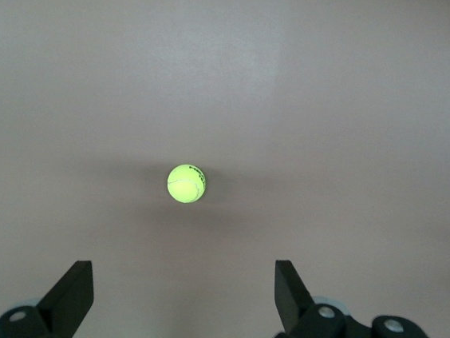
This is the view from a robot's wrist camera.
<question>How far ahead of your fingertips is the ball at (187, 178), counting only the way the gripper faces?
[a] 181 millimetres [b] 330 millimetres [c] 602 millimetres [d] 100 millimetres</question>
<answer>b</answer>
